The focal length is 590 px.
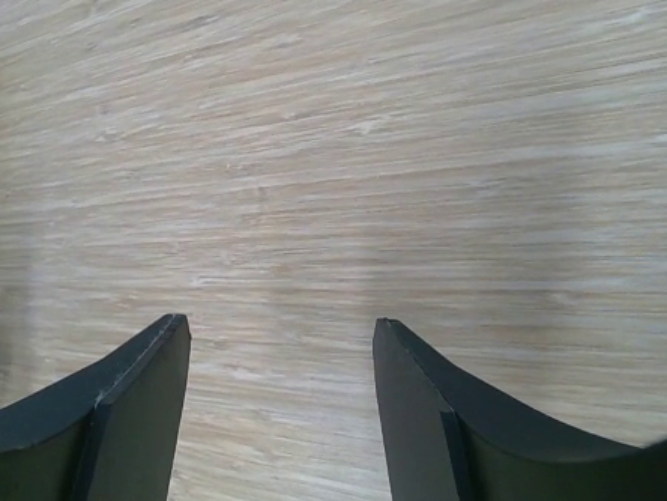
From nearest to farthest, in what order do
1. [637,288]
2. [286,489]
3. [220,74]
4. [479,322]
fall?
[637,288], [479,322], [286,489], [220,74]

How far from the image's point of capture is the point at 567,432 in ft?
0.262

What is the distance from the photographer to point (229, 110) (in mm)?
274

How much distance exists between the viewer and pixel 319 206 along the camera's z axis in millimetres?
244

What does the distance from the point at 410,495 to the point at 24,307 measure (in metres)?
0.300

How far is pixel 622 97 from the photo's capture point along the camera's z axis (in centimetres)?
19.5

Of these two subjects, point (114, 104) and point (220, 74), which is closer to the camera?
point (220, 74)

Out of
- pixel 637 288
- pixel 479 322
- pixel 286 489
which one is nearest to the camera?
pixel 637 288

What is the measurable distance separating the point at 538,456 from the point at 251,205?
210 millimetres

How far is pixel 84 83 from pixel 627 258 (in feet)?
0.950

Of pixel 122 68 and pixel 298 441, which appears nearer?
pixel 298 441

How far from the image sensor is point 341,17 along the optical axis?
0.250 metres

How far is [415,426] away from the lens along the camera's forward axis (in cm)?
10.3

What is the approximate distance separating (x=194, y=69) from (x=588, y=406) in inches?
8.89

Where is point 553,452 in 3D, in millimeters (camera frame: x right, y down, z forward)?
(25, 23, 69)

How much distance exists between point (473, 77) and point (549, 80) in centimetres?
2.6

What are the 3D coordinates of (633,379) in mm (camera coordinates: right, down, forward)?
(91, 39, 184)

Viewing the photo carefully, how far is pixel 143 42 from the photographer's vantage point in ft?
1.014

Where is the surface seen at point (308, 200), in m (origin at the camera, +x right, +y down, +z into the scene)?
(-0.011, -0.021, 0.247)

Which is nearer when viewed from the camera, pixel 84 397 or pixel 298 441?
pixel 84 397

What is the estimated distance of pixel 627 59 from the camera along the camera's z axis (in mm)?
196

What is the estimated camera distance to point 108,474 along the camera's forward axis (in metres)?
0.083

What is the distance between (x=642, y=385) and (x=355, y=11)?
17.6cm
